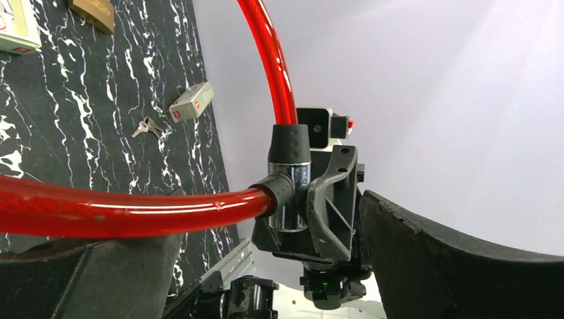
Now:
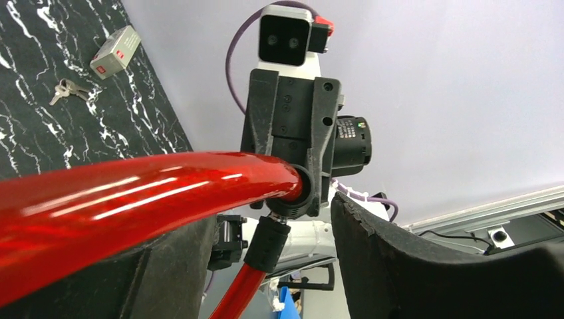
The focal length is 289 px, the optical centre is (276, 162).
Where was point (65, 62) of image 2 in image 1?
[152, 102]
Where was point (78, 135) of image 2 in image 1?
[144, 168]
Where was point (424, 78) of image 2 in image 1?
[473, 178]
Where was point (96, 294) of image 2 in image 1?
on the gripper
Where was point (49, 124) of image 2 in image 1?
[126, 154]
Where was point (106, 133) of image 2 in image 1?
[166, 171]
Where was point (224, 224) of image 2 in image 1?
[254, 289]
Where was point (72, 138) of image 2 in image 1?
[140, 170]
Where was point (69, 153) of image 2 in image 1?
[134, 183]
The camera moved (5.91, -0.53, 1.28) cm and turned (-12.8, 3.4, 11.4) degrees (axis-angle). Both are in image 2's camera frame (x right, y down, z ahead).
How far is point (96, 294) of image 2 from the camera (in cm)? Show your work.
Match in image 1: it moves with the camera, so can't triangulate
Estimated depth ≈ 5.3 cm
